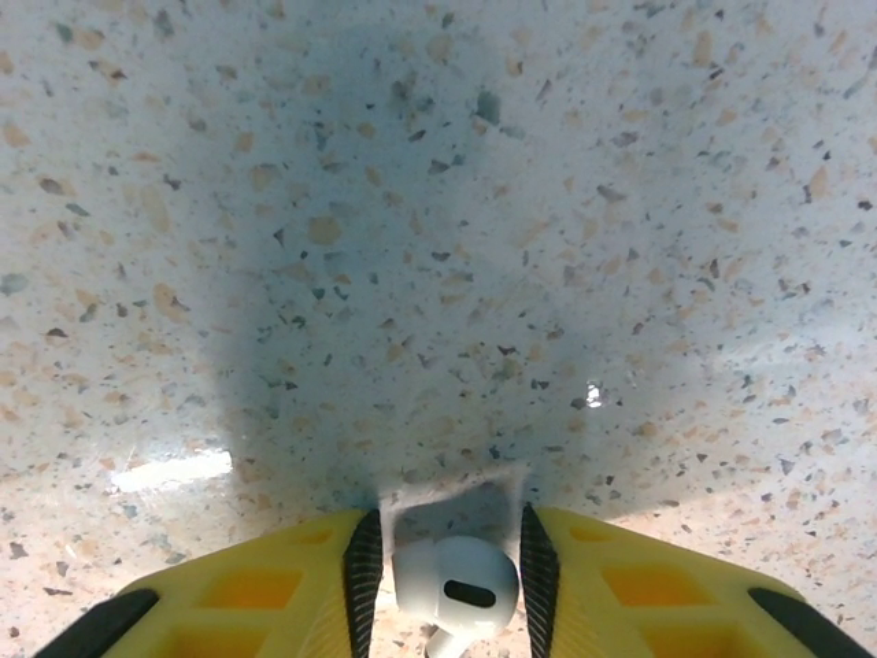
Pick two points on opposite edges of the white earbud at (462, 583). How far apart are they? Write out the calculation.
True size ≈ 1.8 cm
Edges: (410, 613), (508, 557)
Size in pixels = sqrt((508 - 410)^2 + (613 - 557)^2) = 113 px
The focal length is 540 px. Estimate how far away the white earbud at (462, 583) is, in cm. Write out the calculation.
Depth = focal length * true size / size in pixels = 540 * 1.8 / 113 = 8.6 cm
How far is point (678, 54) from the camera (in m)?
0.070
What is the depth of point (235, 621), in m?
0.057
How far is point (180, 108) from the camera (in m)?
0.066
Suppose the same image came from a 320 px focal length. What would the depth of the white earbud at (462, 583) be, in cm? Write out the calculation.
Depth = focal length * true size / size in pixels = 320 * 1.8 / 113 = 5.1 cm
